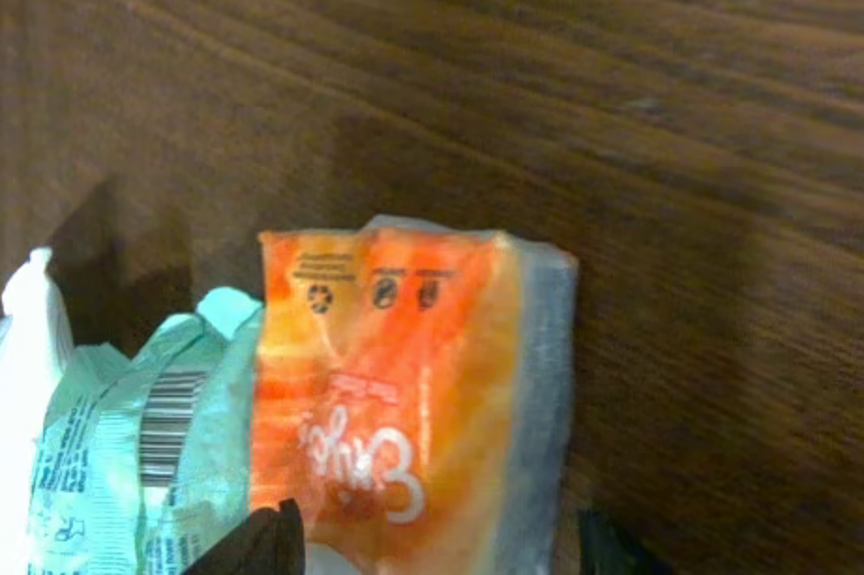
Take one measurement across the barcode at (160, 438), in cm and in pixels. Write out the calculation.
True size ≈ 2.2 cm
Edge pixels: (146, 483), (182, 371)
Size in the image = √((182 − 146)² + (483 − 371)²) = 118 px
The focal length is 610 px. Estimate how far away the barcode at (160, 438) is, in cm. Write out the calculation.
Distance = focal length × true size ÷ size in the image = 610 × 2.2 ÷ 118 = 11.4 cm
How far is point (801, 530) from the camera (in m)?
0.08
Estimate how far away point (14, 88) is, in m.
0.21
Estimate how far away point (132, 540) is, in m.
0.12
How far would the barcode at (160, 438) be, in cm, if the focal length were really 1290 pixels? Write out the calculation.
Distance = focal length × true size ÷ size in the image = 1290 × 2.2 ÷ 118 = 24.1 cm
